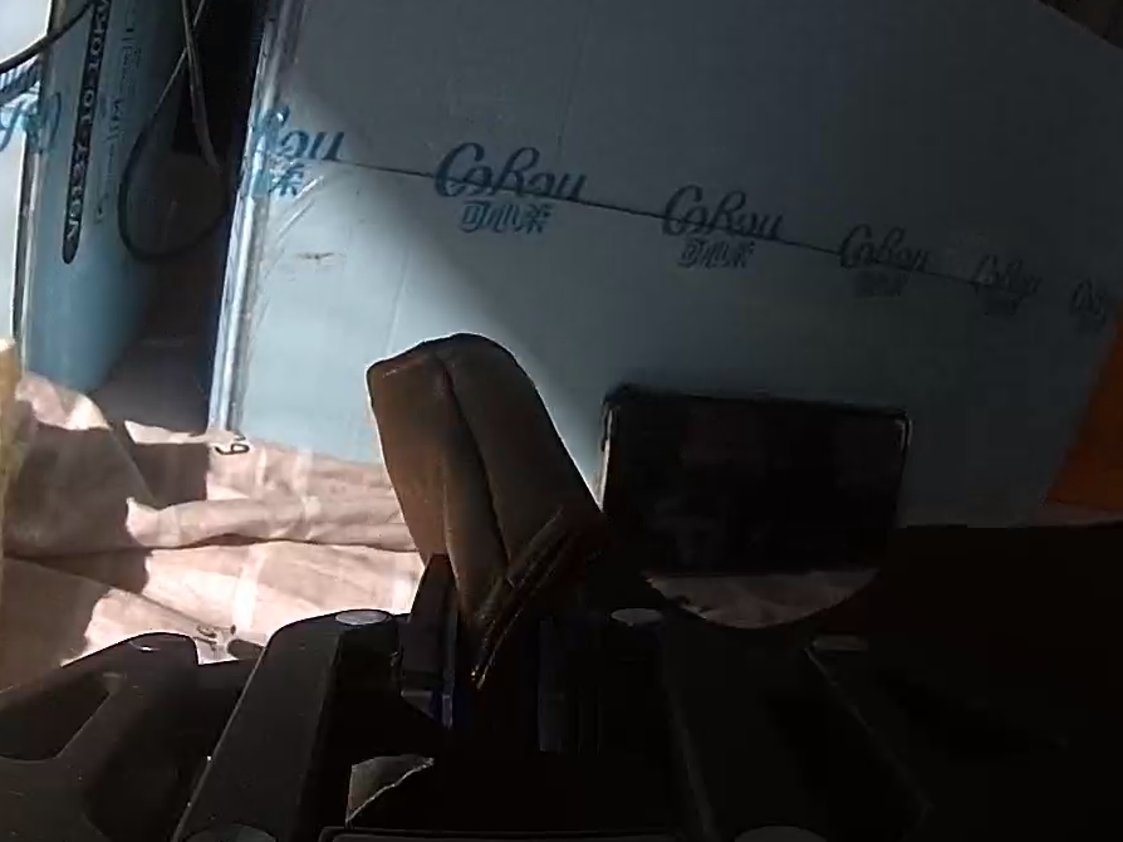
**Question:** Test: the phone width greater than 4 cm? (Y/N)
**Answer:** Y

